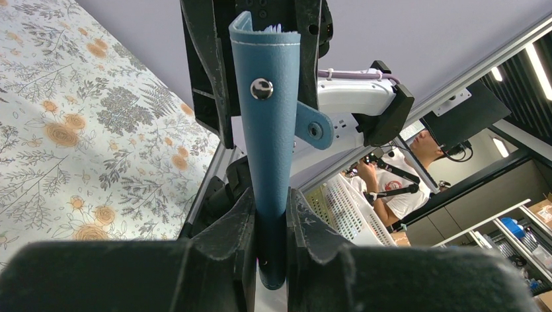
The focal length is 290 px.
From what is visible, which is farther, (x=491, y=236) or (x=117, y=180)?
(x=491, y=236)

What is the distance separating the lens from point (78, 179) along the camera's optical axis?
1.321ft

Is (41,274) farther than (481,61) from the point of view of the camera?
No

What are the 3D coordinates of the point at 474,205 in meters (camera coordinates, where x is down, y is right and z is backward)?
(0.715, 2.839, -4.004)

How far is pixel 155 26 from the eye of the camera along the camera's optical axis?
2.361 ft

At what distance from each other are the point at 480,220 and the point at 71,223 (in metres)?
4.681

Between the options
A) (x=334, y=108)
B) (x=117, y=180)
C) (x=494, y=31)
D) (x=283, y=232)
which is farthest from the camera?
(x=494, y=31)

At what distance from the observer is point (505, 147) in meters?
4.161

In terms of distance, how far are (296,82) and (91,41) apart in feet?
2.335

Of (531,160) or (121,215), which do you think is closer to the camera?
(121,215)

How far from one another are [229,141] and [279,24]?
102 millimetres

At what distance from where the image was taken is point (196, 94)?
21.3 cm

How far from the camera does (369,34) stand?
2.345ft

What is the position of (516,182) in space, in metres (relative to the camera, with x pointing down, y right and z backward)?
(0.374, 3.363, -3.902)

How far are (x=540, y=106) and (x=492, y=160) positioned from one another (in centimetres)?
92.4

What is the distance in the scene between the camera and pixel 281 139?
96 mm

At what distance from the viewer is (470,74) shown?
73.3 cm

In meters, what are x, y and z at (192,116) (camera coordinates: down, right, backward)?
(-0.106, -0.226, -0.772)

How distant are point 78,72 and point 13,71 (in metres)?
0.111

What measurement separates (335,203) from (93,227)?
0.672m

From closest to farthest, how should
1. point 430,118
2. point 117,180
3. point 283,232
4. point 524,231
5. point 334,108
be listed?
point 283,232
point 334,108
point 117,180
point 430,118
point 524,231

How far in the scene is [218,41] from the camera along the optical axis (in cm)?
18.1

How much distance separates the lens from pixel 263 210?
0.362ft
